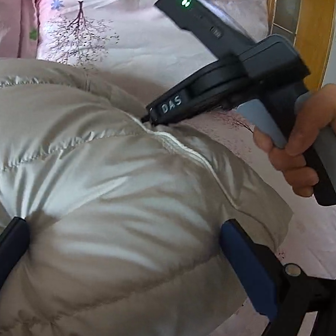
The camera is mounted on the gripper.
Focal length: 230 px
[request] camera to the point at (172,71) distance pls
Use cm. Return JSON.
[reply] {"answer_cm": 36.9}
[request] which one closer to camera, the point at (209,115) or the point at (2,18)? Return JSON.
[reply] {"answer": "point at (2,18)"}
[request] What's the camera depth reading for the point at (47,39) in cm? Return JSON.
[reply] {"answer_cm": 29.0}
